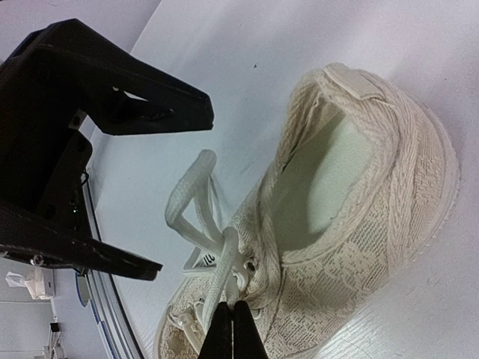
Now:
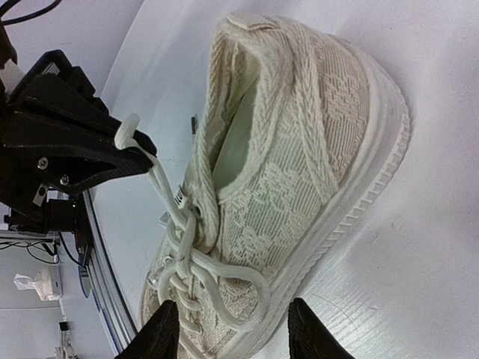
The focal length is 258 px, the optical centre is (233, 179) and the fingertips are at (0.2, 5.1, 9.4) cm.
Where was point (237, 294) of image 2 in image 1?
[284, 353]
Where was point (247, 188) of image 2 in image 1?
[319, 261]
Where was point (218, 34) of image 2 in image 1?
[307, 85]
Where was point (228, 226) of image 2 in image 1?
[290, 291]
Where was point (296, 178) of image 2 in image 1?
[373, 260]
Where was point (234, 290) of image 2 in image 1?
[282, 349]
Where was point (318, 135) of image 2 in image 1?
[403, 221]
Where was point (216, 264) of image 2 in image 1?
[267, 322]
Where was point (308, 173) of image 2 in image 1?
[385, 256]
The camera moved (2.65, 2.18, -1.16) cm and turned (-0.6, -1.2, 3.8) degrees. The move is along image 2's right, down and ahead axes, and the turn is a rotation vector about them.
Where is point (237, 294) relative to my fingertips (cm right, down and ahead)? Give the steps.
Match in image 1: (284, 353)
Lens distortion: too large to triangulate
Depth ≈ 10.2 cm
Right of the camera ≈ 0.1 cm
Down from the camera ≈ 4.9 cm
Offset = (right, down, depth) − fingertips = (0.1, 4.9, 10.2) − (0.2, 5.1, 9.4) = (-0.1, -0.2, 0.8) cm
Between the fingers? maybe
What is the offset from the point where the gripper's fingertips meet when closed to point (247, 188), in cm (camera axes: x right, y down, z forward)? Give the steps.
Match in image 1: (319, 261)
Lens distortion: small
With the camera's turn undone = (319, 261) rotated by (0.6, 1.2, -3.8) degrees = (330, 253)
Parallax in x = 330 − 247 = 83 px
Pixels from centre = 330 − 233 = 97 px
Depth = (focal length × move right − pixels from centre × move ahead) ÷ parallax = (258 × 2.65 − 97 × (-1.16)) ÷ 83 = (683.7 − (-112.52)) ÷ 83 = 796.22 ÷ 83 = 9.6 cm
Right of the camera = (x − centre x) × depth ÷ focal length = (247 − 233) × 9.6 ÷ 258 = 0.5 cm
Down from the camera = (y − centre y) × depth ÷ focal length = (188 − 179) × 9.6 ÷ 258 = 0.3 cm
Offset = (right, down, depth) − fingertips = (0.5, 0.3, 9.6) − (0.2, 5.1, 9.4) = (0.3, -4.8, 0.2) cm
Between the fingers? no
